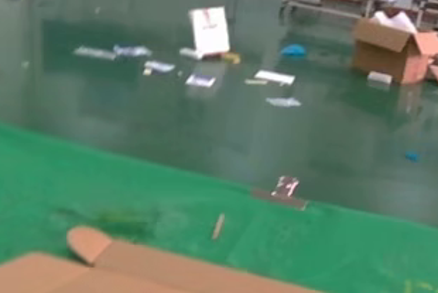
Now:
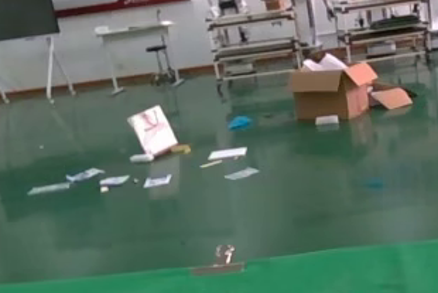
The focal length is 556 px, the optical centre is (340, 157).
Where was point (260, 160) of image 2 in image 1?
[303, 95]
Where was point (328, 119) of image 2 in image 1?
[381, 77]
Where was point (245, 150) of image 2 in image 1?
[292, 80]
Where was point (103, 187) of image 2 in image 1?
[147, 69]
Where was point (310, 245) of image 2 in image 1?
[329, 194]
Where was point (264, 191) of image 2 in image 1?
[299, 126]
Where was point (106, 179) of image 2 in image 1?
[152, 62]
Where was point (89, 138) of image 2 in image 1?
[144, 16]
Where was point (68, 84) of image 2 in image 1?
out of view
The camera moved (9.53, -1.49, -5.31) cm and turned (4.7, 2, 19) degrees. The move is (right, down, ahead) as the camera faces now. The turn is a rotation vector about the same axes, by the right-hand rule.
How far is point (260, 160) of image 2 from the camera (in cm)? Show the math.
In image 1: (303, 95)
Lens distortion: small
With the camera's turn undone = (303, 95) rotated by (-4.7, -2, -19) degrees = (273, 158)
Parallax in x = 273 - 260 = 13 px
Pixels from centre = 273 - 340 = -67 px
Depth = (focal length * move right - pixels from centre * move ahead) / parallax = (556 * 9.53 - (-67) * (-5.31)) / 13 = (5298.68 - 355.77) / 13 = 4942.91 / 13 = 380.2 cm
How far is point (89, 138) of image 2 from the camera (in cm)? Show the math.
In image 1: (144, 16)
Lens distortion: small
With the camera's turn undone = (144, 16) rotated by (-4.7, -2, -19) degrees = (97, 135)
Parallax in x = 97 - 89 = 8 px, too small to triangulate
Depth: about 483.5 cm
